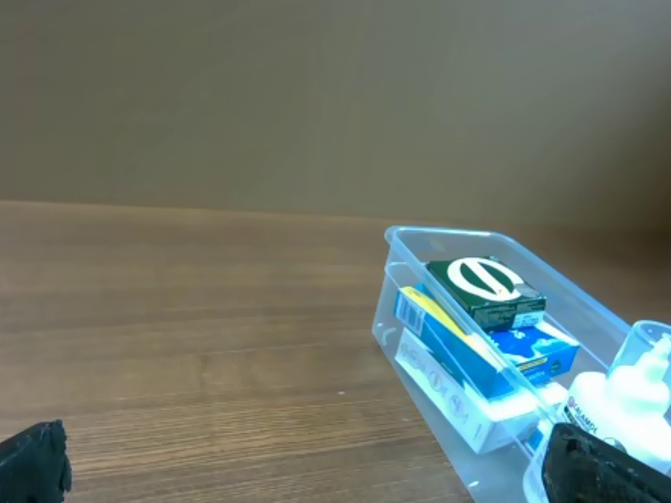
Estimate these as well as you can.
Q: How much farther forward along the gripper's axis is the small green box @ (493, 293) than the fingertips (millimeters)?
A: About 239mm along the axis.
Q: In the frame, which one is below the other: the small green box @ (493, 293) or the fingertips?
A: The fingertips appear below the small green box @ (493, 293) in the frame.
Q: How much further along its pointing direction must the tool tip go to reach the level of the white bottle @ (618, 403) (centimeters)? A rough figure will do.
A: Estimated 13cm.
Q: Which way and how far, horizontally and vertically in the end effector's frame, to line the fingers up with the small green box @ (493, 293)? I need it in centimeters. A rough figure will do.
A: Move 13cm to the right and 10cm down.
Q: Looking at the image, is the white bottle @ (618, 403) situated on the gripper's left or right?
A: Easy: right.
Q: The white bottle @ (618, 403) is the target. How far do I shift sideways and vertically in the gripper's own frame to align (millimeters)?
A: You'd move 161mm to the right and 102mm down.
